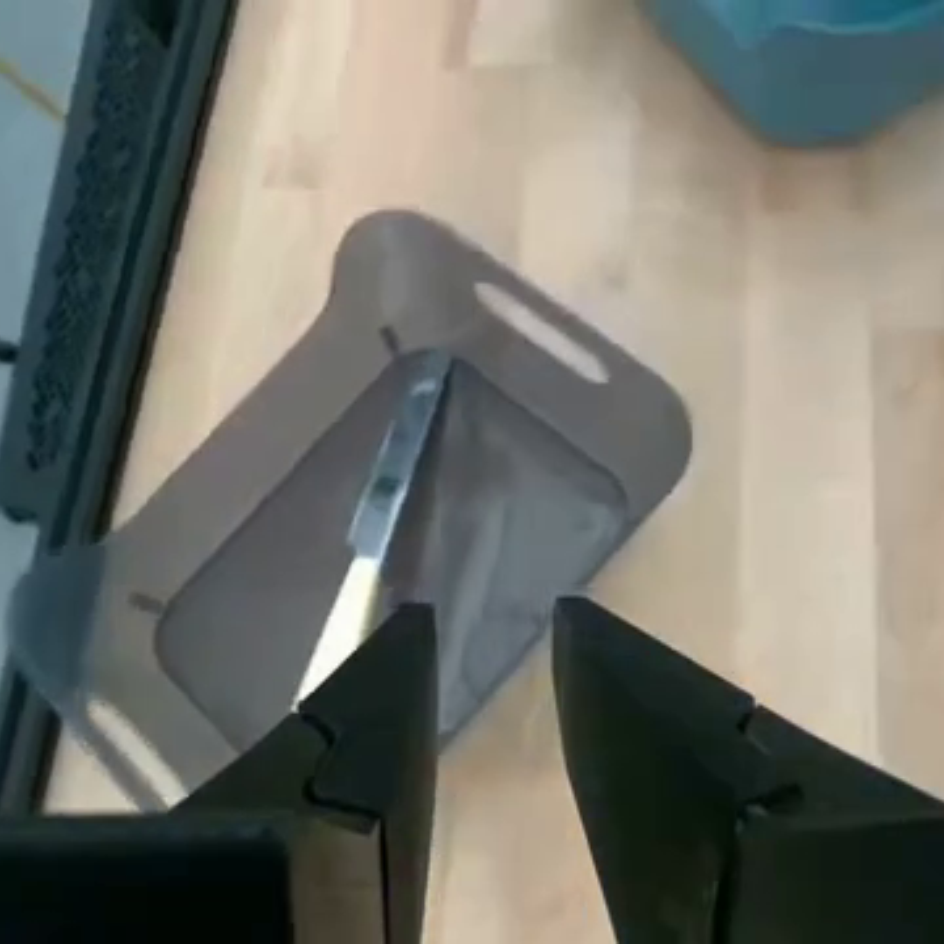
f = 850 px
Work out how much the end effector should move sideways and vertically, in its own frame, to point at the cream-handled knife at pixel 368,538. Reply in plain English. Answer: Aligning the claw with the cream-handled knife at pixel 368,538 in the tool frame takes 0.024 m left and 0.068 m down.
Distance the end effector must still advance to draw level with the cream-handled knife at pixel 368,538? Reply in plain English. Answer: The along-axis distance from the fingertips to the cream-handled knife at pixel 368,538 works out to 0.184 m.
